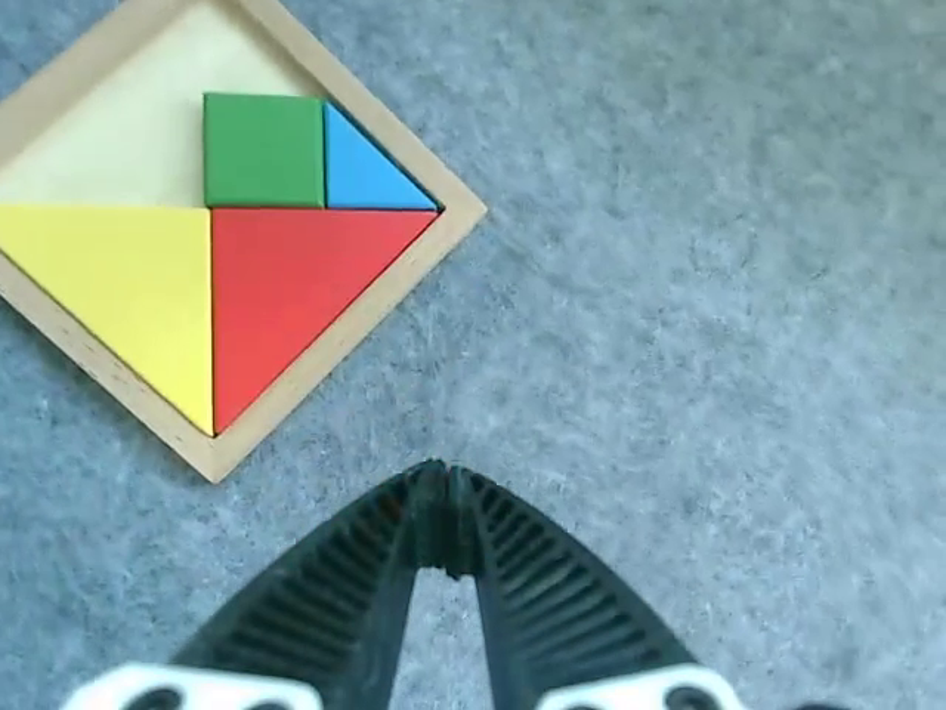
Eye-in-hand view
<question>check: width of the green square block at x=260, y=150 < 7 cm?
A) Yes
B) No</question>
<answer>A</answer>
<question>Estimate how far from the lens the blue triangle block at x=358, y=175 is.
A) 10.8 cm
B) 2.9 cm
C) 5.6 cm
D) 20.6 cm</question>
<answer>D</answer>
